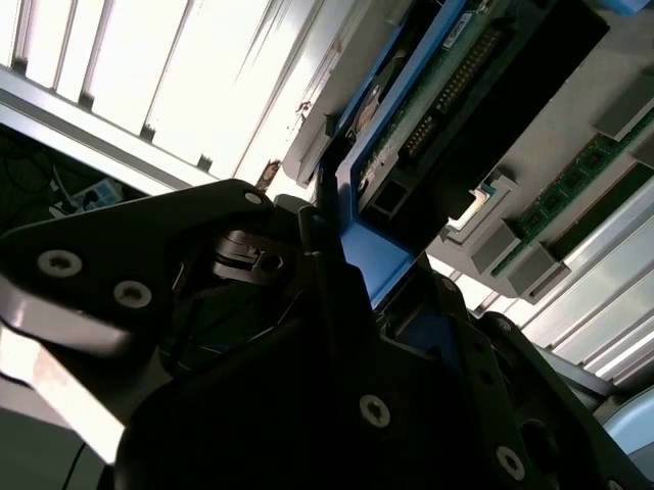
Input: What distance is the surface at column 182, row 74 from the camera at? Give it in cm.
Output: 24.0 cm
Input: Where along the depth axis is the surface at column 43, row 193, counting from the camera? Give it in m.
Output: 1.170 m
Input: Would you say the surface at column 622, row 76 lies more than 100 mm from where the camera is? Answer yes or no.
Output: Yes
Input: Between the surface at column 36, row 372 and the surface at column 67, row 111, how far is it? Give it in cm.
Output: 24.1 cm
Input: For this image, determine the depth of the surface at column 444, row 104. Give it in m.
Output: 0.106 m
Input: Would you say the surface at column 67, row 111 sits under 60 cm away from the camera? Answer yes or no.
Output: Yes
